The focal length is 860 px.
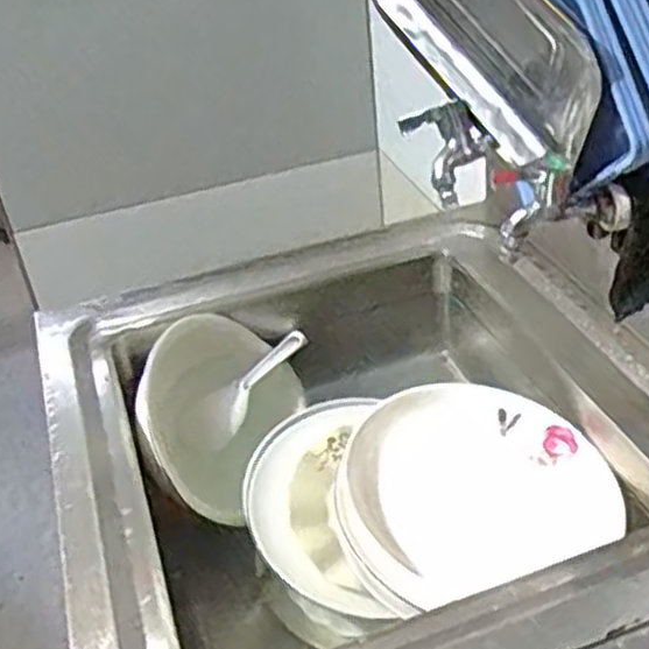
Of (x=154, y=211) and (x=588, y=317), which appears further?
(x=154, y=211)

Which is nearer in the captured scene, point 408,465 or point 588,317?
point 408,465

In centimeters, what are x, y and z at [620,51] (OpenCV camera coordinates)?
(20.9, -19.2, 59.5)

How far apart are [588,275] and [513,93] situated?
23.7cm

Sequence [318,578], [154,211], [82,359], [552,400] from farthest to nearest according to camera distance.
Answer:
[154,211] → [82,359] → [552,400] → [318,578]

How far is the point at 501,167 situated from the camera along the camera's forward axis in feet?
2.705

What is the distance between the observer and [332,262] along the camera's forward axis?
1025 mm

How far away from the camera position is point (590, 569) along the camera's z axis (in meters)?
0.642

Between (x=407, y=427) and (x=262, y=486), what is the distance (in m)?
0.152

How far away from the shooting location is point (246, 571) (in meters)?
0.804

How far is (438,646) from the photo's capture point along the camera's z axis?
59.5 cm

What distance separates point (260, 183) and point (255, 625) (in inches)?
35.95

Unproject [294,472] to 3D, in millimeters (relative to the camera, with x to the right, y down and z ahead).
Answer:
(-29, 145, 851)

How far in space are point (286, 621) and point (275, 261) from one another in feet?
1.323

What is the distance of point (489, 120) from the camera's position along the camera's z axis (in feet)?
2.638

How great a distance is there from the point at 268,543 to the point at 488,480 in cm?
21.3

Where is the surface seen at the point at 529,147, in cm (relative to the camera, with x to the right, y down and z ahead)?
(18.5, -16.0, 76.9)

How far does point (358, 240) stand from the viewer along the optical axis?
3.447ft

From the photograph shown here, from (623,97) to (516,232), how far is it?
144 millimetres

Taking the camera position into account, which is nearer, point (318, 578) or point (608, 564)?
point (608, 564)

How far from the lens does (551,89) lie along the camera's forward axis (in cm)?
72.5

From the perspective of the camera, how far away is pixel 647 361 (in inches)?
33.17

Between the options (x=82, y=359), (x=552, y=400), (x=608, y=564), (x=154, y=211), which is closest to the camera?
(x=608, y=564)
